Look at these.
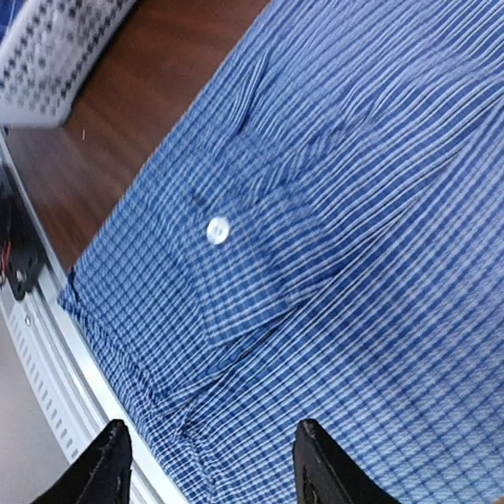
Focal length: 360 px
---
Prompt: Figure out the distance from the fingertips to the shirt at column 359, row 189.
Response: 12.3 cm

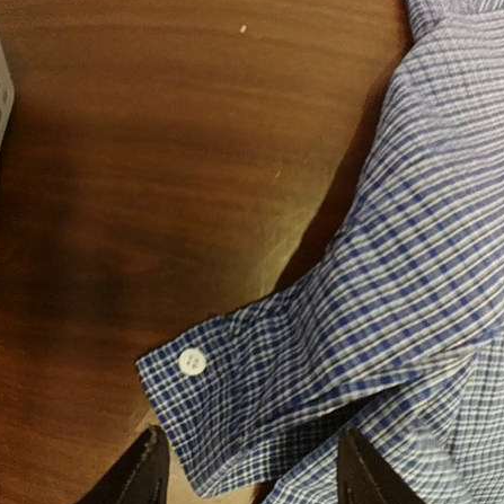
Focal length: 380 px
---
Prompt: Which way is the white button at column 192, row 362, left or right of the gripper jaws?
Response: left

